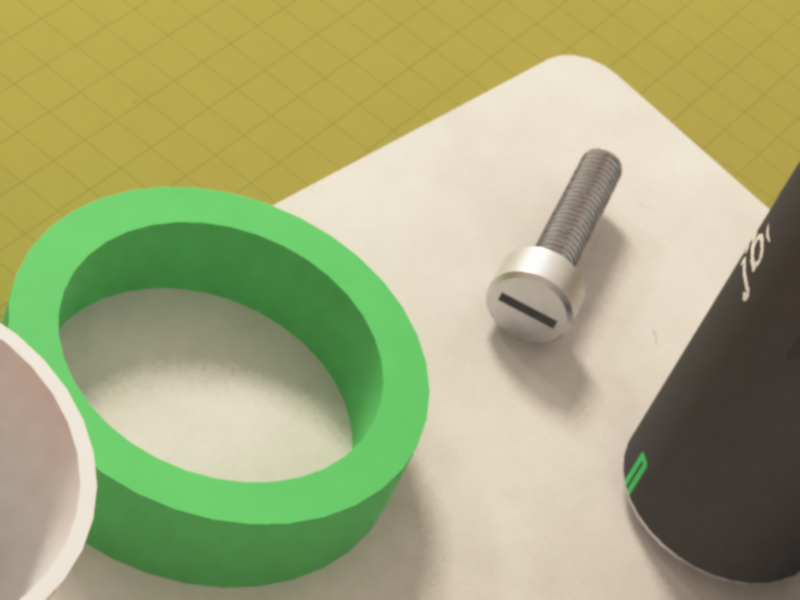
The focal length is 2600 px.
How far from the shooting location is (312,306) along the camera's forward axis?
0.622 m

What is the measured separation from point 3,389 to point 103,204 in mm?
124

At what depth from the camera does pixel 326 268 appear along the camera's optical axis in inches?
24.20

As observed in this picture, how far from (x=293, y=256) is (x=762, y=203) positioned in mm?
163

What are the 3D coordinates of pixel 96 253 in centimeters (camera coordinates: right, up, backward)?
(-7.0, 1.1, -59.7)

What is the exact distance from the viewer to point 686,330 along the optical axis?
0.676 metres

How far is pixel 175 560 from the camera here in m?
0.566

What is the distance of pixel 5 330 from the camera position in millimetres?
485

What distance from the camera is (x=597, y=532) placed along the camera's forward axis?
2.032ft

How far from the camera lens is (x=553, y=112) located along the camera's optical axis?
716mm

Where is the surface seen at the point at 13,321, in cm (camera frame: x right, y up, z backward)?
(-8.5, -0.5, -57.3)

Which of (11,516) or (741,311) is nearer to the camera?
(11,516)

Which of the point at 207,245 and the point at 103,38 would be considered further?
the point at 103,38

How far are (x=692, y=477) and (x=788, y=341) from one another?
0.051 meters

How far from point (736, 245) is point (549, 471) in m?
0.110

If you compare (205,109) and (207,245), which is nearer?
(207,245)

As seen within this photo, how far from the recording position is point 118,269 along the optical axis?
613 mm
